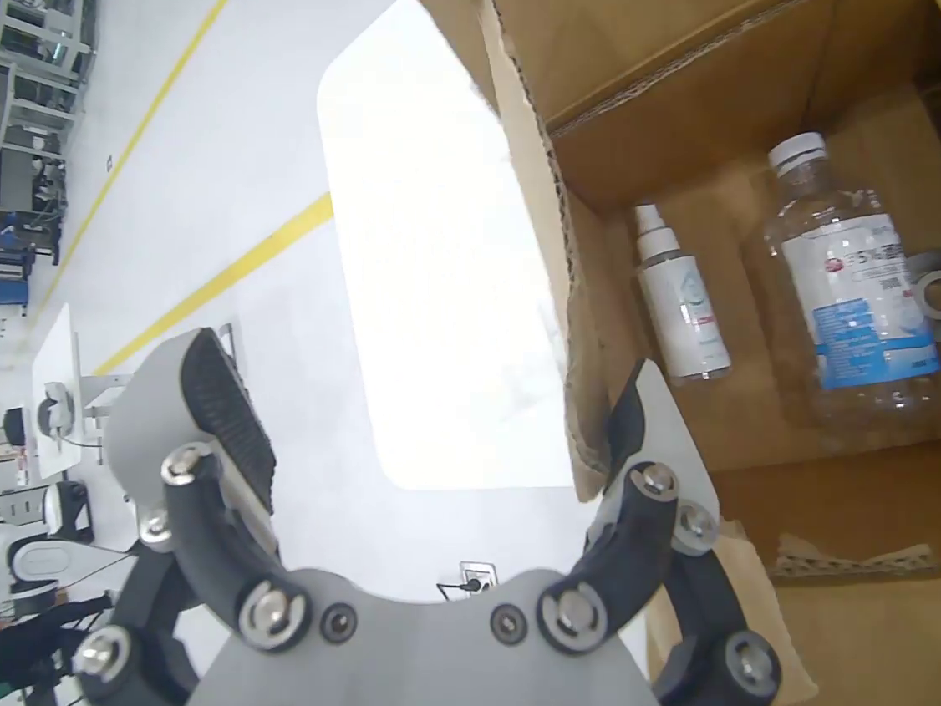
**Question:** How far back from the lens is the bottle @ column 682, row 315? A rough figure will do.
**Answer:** The bottle @ column 682, row 315 sits about 28 cm away.

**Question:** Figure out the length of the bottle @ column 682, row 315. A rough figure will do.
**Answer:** About 14 cm.

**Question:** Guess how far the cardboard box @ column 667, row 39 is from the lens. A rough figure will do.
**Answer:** 17 cm or so.

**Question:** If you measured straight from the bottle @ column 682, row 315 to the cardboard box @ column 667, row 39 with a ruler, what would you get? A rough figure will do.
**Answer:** I'd say 17 cm.

